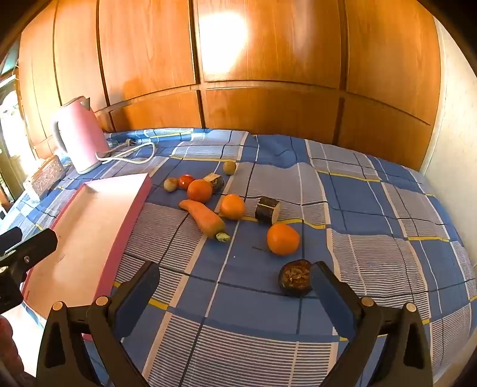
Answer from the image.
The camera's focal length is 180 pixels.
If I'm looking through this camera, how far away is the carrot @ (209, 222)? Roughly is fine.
Approx. 23 centimetres.

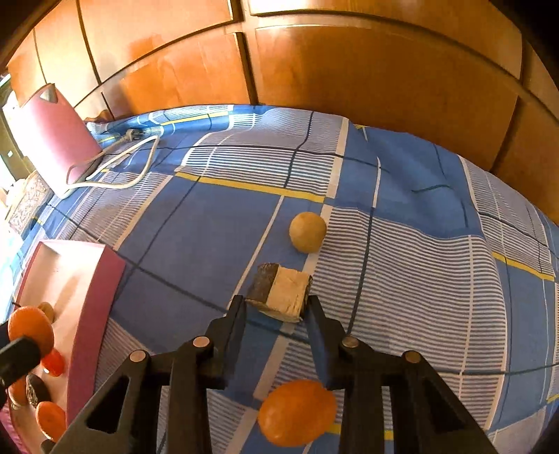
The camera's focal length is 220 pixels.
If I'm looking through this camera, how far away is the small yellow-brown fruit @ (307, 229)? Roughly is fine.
Approx. 14 centimetres.

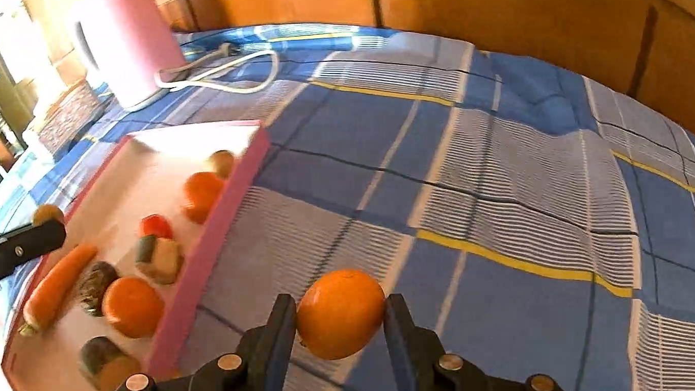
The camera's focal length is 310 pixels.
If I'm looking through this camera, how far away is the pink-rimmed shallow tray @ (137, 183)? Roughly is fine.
Approx. 28 centimetres.

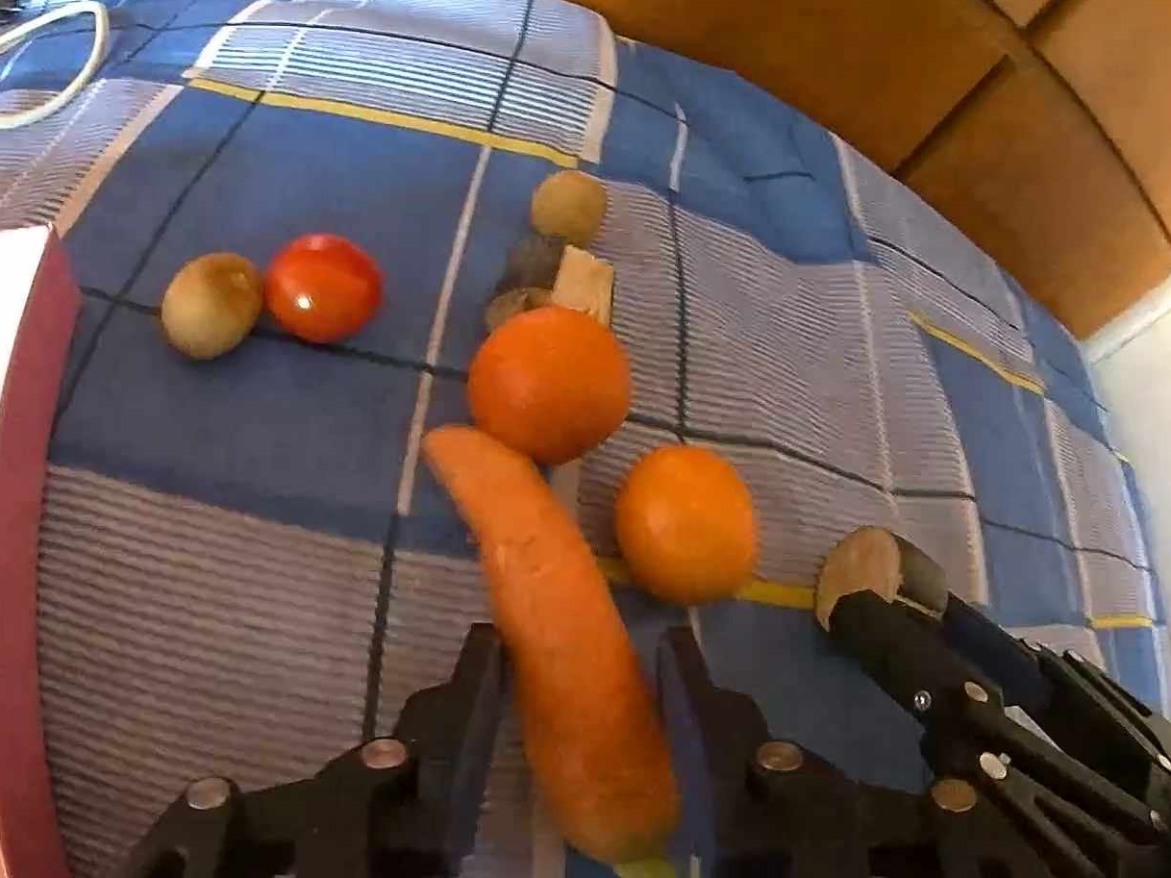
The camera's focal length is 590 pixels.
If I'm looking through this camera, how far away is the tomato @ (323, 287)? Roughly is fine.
Approx. 13 centimetres.

